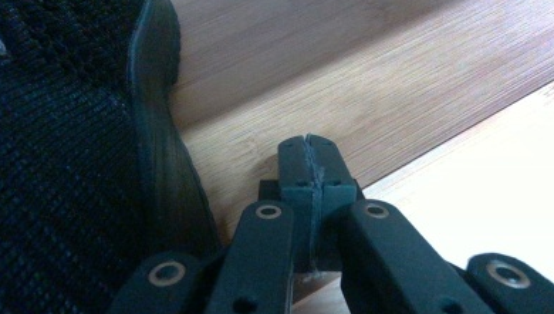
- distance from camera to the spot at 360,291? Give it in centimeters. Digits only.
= 6.7
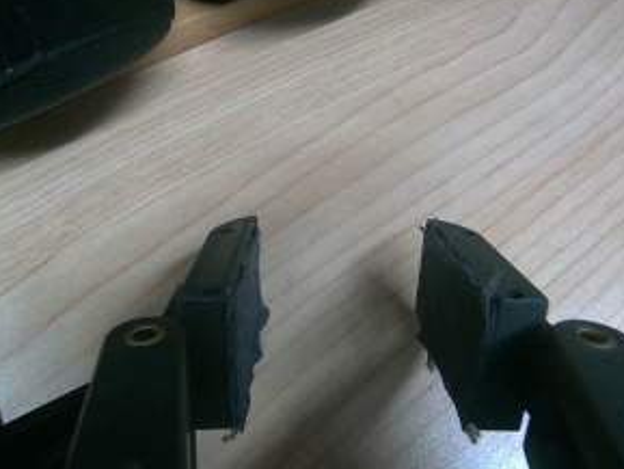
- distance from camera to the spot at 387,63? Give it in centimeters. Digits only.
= 14.7
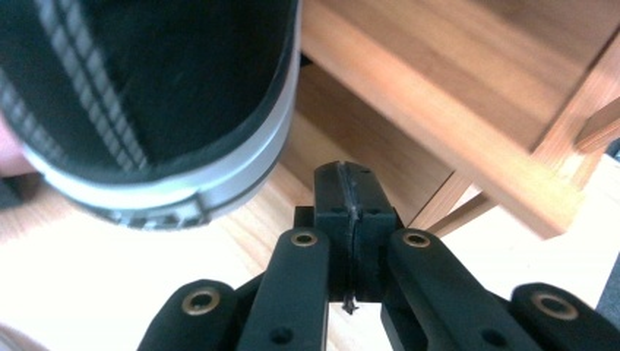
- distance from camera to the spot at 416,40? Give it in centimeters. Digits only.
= 14.2
